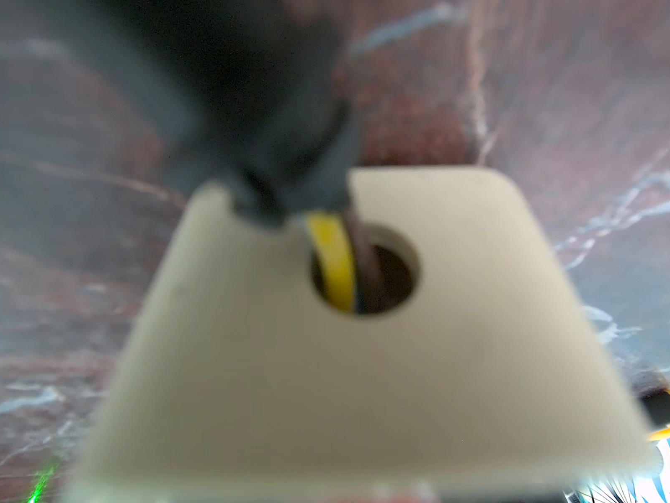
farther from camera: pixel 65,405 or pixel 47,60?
pixel 65,405
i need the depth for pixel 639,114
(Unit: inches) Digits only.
1.3
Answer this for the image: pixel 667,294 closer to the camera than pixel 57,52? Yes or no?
No
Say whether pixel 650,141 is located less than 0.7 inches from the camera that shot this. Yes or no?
No
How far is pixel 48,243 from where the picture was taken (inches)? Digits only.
1.6
